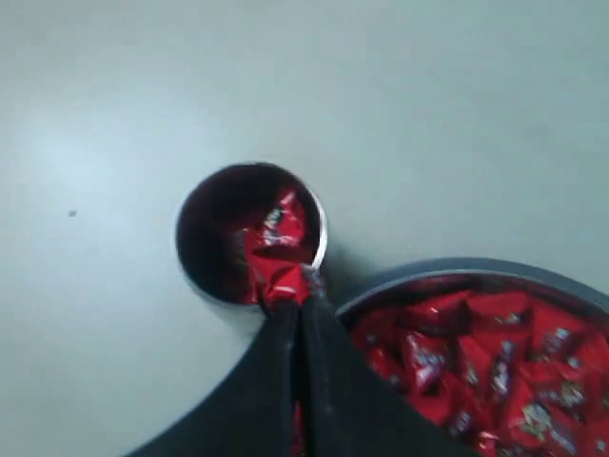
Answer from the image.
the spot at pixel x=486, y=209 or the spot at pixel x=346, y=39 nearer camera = spot at pixel x=486, y=209
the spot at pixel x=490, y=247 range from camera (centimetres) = 26.9
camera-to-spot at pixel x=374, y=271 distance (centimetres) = 26.8
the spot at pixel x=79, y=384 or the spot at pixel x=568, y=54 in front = spot at pixel x=79, y=384
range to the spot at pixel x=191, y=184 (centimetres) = 29.4
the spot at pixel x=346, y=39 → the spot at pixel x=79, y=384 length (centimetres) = 26.9
